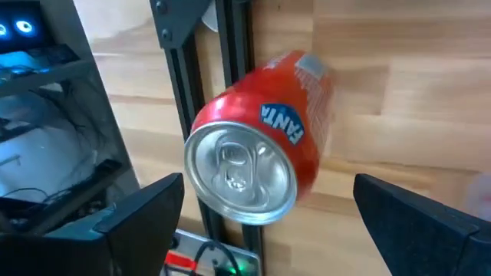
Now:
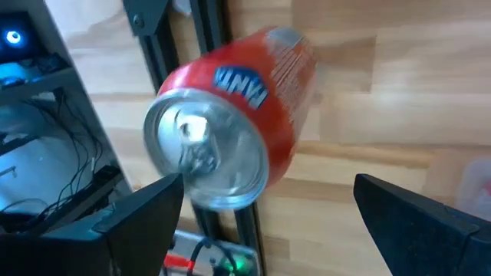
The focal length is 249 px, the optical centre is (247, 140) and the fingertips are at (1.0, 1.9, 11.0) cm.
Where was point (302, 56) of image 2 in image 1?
[325, 88]
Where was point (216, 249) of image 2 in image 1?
[219, 251]
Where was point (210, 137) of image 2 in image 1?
[246, 163]
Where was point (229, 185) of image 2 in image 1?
[258, 201]
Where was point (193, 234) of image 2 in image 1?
[198, 236]
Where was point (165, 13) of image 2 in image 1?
[192, 29]
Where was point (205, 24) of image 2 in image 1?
[231, 43]
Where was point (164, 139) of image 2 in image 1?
[201, 160]
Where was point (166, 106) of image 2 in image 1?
[208, 132]
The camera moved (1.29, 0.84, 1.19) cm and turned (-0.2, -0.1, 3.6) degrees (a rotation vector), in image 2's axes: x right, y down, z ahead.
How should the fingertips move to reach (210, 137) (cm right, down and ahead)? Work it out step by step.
Match in image 1: (246, 163)
Lens distortion: small
Without the rotation = (246, 163) rotated by (0.2, 0.1, -3.6) degrees = (248, 162)
Disparity in x = 248 − 210 = 38 px
Pixels from centre = 248 − 247 = 1 px
Depth = (focal length × move right − pixels from centre × move ahead) ÷ disparity = (249 × 1.29 − 1 × 1.19) ÷ 38 = (321.21 − 1.19) ÷ 38 = 320.02 ÷ 38 = 8.4 cm
Right of the camera = (x − centre x) × depth ÷ focal length = (210 − 247) × 8.4 ÷ 249 = -1.2 cm
Down from the camera = (y − centre y) × depth ÷ focal length = (137 − 140) × 8.4 ÷ 249 = -0.1 cm
Offset = (right, down, depth) − fingertips = (-1.2, -0.1, 8.4) − (1.0, 1.9, 11.0) = (-2.2, -2.0, -2.6) cm
Between the fingers? no
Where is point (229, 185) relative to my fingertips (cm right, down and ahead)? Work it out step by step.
Match in image 1: (258, 201)
Lens distortion: small
Without the rotation = (258, 201) rotated by (0.2, 0.1, -3.6) degrees = (262, 199)
Disparity in x = 262 − 229 = 33 px
Pixels from centre = 262 − 247 = 15 px
Depth = (focal length × move right − pixels from centre × move ahead) ÷ disparity = (249 × 1.29 − 15 × 1.19) ÷ 33 = (321.21 − 17.85) ÷ 33 = 303.36 ÷ 33 = 9.2 cm
Right of the camera = (x − centre x) × depth ÷ focal length = (229 − 247) × 9.2 ÷ 249 = -0.7 cm
Down from the camera = (y − centre y) × depth ÷ focal length = (185 − 140) × 9.2 ÷ 249 = 1.7 cm
Offset = (right, down, depth) − fingertips = (-0.7, 1.7, 9.2) − (1.0, 1.9, 11.0) = (-1.7, -0.2, -1.8) cm
Between the fingers? yes
